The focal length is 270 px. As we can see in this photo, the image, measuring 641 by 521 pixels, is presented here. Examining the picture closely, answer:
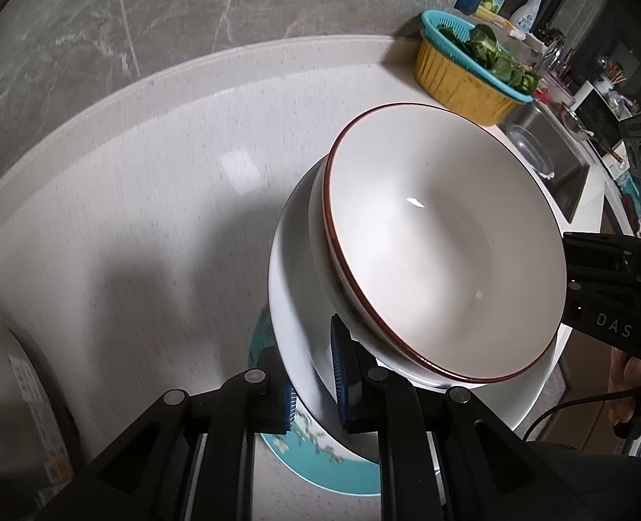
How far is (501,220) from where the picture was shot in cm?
13.0

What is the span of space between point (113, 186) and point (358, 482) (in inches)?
14.91

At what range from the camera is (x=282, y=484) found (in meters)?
0.160

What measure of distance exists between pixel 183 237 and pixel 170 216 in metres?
0.029

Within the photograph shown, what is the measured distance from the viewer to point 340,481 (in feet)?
0.543

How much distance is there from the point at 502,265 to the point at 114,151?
1.311 feet

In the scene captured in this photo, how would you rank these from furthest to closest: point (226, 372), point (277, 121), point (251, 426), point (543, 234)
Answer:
point (277, 121) > point (226, 372) > point (543, 234) > point (251, 426)

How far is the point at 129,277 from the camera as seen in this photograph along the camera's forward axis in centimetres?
19.6

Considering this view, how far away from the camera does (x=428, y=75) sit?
374 mm

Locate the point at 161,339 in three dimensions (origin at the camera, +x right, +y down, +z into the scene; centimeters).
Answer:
(-12.8, 6.4, 18.3)

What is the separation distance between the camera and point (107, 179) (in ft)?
0.742

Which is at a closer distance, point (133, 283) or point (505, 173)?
point (505, 173)

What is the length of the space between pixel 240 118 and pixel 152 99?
0.126 meters

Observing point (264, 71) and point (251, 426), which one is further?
point (264, 71)

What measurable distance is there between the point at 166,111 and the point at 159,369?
0.308 m

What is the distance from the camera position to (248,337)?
7.75 inches

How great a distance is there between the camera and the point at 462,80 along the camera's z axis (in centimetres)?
32.9

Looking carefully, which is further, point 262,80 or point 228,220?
point 262,80

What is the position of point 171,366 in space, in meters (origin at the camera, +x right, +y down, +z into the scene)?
(-0.118, 0.084, 0.177)

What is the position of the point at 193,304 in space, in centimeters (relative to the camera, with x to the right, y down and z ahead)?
(-10.3, 3.6, 19.8)

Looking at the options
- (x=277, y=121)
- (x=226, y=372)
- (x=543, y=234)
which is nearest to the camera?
(x=543, y=234)

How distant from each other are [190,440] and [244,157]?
10.20 inches

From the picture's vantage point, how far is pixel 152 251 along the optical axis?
0.208 m
